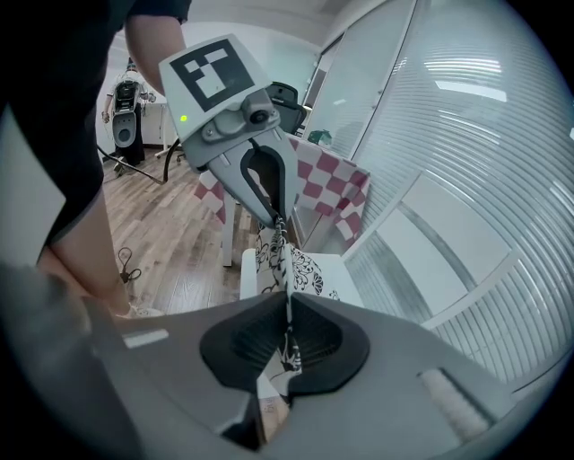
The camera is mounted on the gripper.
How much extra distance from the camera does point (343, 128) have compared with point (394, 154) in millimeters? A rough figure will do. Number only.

329

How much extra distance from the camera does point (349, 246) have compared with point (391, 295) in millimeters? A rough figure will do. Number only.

201

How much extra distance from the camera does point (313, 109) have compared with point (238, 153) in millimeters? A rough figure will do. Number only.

1187

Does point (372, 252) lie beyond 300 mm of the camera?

Yes

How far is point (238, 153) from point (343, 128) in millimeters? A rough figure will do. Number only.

962

